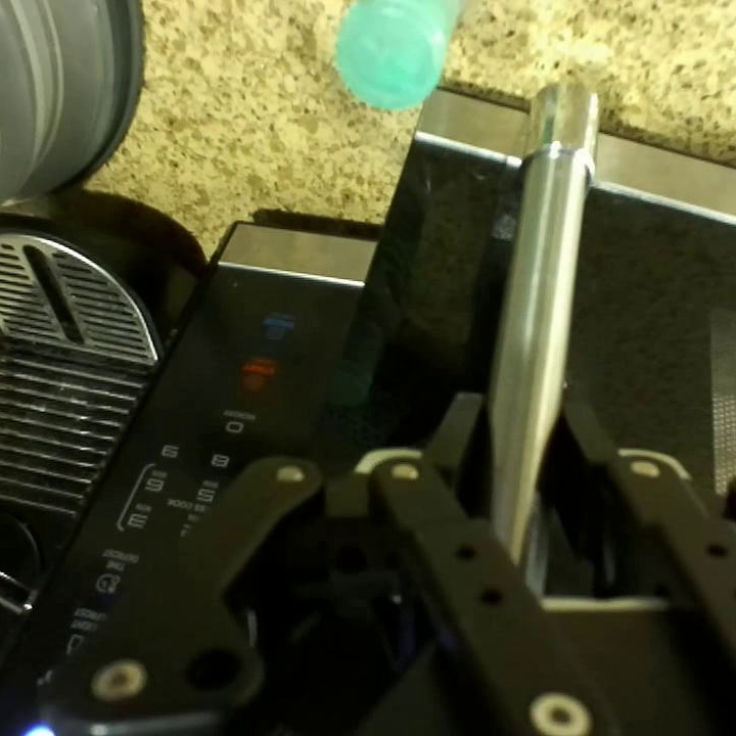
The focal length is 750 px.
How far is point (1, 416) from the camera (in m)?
0.364
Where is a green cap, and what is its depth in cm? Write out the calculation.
Position in the image: (389, 56)
Endpoints: (335, 55), (446, 55)
Size in pixels = 446 - 335 = 111 px
Real size: about 2.3 cm
Distance from the camera = focal length * real size / size in pixels = 750 * 2.3 / 111 = 15.5 cm
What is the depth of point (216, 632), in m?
0.089
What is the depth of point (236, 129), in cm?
32.2
